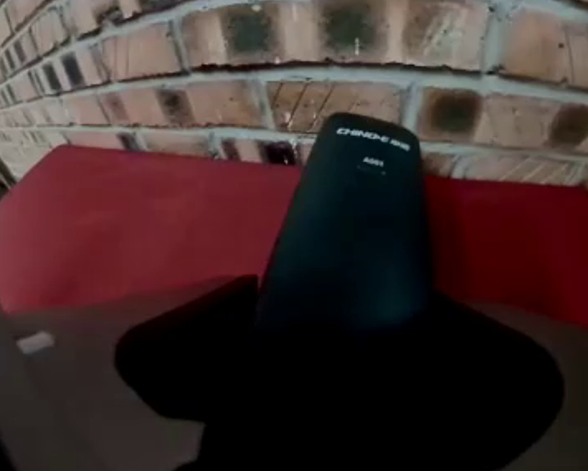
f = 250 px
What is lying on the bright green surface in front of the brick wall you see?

The surface there is red, not green.

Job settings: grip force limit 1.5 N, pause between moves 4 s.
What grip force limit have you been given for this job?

1.5 N

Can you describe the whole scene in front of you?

A dark, tapered object with pale lettering near its rounded top stands out in the middle of the view, with black shapes around its lower part. Behind it is a red surface, and beyond that a brick wall with pale mortar. The lower part of the scene is dim and greyish brown.

Need the farther of the point at (352, 218) and the spot at (286, 182) from the camera.

spot at (286, 182)

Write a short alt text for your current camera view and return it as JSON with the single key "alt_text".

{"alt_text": "A dark, rounded object with pale lettering in front of a red surface and a brick wall"}

